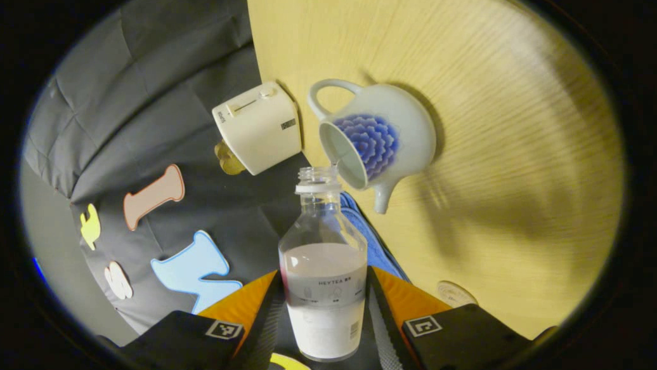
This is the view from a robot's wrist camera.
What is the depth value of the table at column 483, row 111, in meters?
0.088

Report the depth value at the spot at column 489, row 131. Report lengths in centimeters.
9.3

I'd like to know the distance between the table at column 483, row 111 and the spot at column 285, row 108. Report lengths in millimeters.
336

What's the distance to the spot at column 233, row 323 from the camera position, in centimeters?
6.1

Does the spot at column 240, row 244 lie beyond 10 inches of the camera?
Yes

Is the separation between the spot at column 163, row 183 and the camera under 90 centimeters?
Yes

